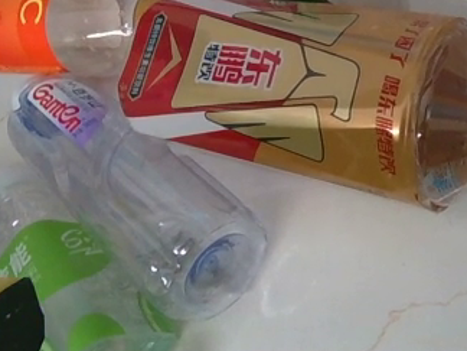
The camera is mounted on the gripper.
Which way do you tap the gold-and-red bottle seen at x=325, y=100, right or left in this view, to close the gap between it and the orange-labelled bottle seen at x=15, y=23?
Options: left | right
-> left
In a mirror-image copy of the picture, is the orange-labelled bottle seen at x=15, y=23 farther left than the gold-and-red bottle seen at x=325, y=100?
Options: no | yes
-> no
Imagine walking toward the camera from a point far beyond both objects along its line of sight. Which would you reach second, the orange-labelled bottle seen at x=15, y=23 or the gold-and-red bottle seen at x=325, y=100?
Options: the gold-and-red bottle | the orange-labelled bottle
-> the gold-and-red bottle
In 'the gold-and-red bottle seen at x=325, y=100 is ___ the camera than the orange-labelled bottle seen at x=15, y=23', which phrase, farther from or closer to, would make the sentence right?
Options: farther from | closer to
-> closer to
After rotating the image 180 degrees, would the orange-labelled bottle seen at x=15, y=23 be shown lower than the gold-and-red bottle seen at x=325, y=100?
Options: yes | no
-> yes
